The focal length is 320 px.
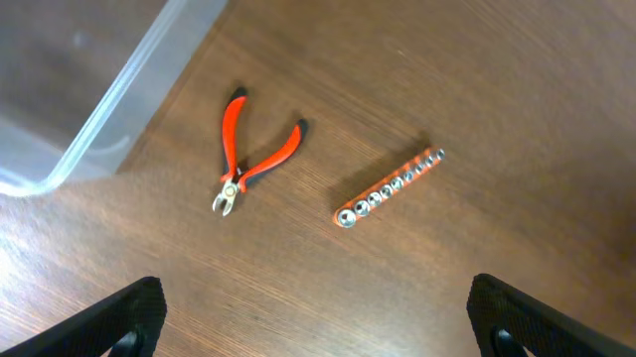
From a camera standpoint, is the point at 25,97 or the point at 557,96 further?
the point at 557,96

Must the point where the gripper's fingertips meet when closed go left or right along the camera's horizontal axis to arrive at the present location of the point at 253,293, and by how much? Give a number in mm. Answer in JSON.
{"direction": "left", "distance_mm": 57}

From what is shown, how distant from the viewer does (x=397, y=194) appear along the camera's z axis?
0.31 metres

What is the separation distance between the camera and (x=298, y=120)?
294 mm

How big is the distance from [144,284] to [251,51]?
0.810 ft

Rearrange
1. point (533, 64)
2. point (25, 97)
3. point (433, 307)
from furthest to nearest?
point (533, 64), point (433, 307), point (25, 97)

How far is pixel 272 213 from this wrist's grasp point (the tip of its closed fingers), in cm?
19.8

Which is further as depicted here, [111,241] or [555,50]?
[555,50]

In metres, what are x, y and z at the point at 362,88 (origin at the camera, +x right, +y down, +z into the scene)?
(0.040, -0.086, 0.305)

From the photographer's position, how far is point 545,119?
341 millimetres

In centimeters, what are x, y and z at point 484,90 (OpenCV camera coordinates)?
(16.9, -9.1, 32.8)

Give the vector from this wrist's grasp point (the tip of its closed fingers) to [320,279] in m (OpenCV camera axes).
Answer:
(0.002, 0.058, 0.201)

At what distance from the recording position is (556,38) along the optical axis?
1.130ft

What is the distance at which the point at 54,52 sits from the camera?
259mm

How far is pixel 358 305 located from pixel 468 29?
0.30 m

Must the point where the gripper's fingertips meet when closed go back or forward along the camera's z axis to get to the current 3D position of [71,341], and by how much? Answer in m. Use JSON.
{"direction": "back", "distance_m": 0.034}

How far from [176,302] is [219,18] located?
0.822ft

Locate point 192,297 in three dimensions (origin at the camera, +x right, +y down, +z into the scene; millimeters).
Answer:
(-110, 102, 277)

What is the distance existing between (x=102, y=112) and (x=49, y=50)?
6.3 centimetres

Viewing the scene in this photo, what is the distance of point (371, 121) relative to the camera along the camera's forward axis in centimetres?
30.6

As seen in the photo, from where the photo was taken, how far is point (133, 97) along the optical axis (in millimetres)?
269

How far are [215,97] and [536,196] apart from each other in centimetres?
33.8

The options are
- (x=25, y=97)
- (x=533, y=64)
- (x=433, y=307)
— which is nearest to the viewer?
(x=25, y=97)

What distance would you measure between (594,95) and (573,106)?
0.100ft

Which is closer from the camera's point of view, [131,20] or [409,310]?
[131,20]

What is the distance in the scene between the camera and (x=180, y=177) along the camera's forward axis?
27.6 centimetres

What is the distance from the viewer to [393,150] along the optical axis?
0.31 m
